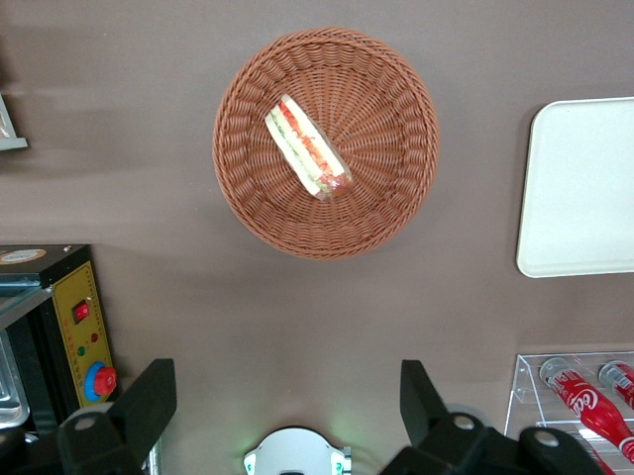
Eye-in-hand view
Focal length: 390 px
Need depth of the basket at (396, 198) from the camera.
A) 28 centimetres
B) 54 centimetres
C) 14 centimetres
B) 54 centimetres
Guess how far the sandwich at (307, 148) is from the lens.
A) 23 centimetres
B) 12 centimetres
C) 45 centimetres
C) 45 centimetres
I want to know how far the tray at (584, 188) is from the camera.
A) 57 centimetres
B) 125 centimetres
A) 57 centimetres
Camera-to-pixel (485, 319) range?
A) 46 centimetres
B) 64 centimetres
B) 64 centimetres
Pixel (203, 127) — depth?
A) 54 centimetres
B) 25 centimetres
A) 54 centimetres
Estimate depth: pixel (298, 330).
A) 122 centimetres
B) 34 centimetres
C) 64 centimetres
C) 64 centimetres
